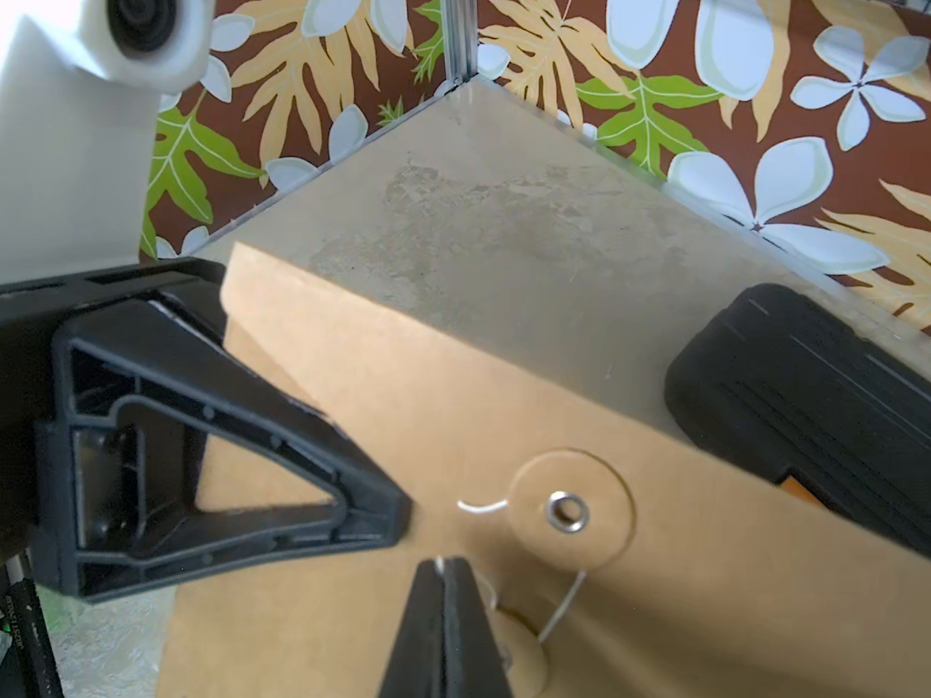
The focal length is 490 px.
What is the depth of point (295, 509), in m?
0.117
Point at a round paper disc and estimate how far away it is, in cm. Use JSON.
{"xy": [530, 515], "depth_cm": 9.9}
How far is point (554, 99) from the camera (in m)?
0.695
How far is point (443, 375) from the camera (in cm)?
9.9
